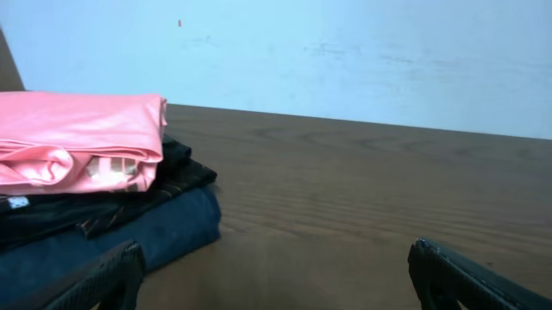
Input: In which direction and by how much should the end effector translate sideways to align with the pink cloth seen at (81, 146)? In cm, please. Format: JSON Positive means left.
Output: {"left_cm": 15.5}
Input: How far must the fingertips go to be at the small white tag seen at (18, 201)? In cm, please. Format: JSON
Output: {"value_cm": 21.6}
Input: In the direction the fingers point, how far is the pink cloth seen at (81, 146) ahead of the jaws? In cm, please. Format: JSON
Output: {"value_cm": 12.9}
